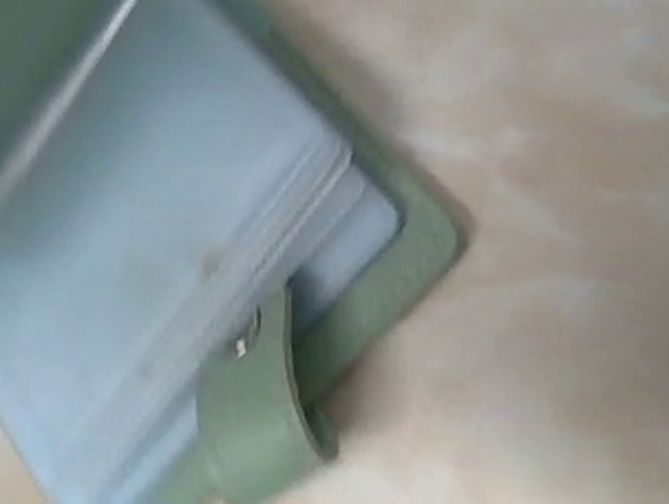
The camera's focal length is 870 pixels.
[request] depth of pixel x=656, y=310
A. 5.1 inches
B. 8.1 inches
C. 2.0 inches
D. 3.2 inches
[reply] A
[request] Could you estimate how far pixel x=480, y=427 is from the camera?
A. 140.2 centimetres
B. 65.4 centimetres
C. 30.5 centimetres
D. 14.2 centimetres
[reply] D
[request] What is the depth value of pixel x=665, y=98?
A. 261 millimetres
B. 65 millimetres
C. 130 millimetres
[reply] C
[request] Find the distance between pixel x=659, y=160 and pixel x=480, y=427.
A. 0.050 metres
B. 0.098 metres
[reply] A
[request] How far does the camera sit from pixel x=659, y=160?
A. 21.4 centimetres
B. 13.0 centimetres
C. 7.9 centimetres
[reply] B
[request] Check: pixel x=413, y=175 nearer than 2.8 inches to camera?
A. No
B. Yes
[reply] A
